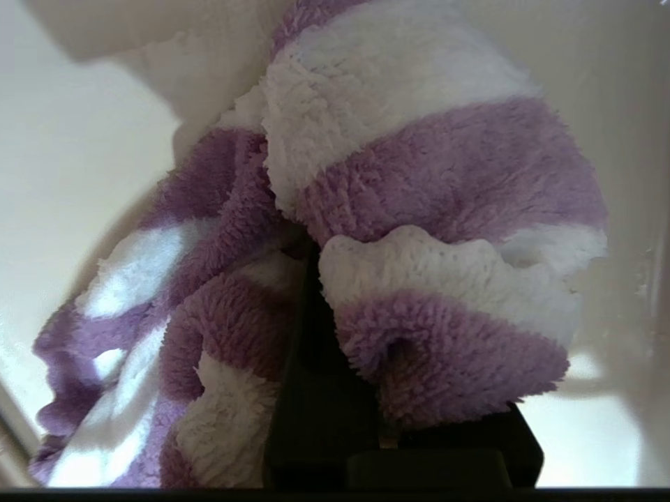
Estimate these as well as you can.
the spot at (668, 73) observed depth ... 12.5 cm
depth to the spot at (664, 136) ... 13.2 cm
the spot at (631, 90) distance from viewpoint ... 12.8 cm
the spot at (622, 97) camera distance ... 12.8 cm
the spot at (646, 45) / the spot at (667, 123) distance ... 2.3 cm
